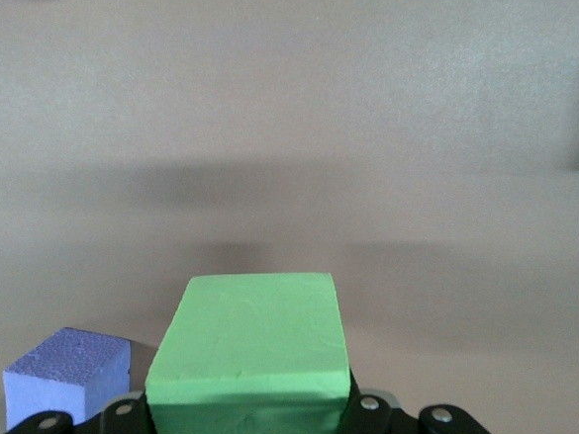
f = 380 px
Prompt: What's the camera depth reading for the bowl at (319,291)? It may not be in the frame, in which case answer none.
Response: none

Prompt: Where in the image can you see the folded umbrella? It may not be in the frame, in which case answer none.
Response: none

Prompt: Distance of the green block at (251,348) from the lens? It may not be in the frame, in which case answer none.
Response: 11.7 centimetres or so.

